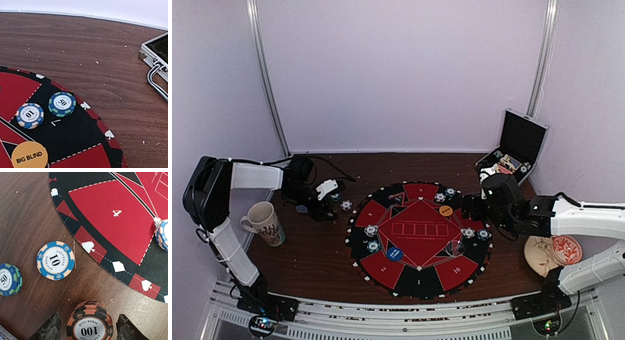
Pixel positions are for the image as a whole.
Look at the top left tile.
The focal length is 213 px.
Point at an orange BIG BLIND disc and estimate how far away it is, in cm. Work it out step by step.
Pixel: (29, 158)
Endpoints: (11, 158), (48, 158)
Size in pixels = 48 - 11 = 37 px
Real size ≈ 4.8 cm
Depth = focal length * real size / size in pixels = 213 * 4.8 / 37 = 27.6 cm
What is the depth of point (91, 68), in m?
0.378
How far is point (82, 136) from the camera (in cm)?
29.5
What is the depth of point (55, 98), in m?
0.323
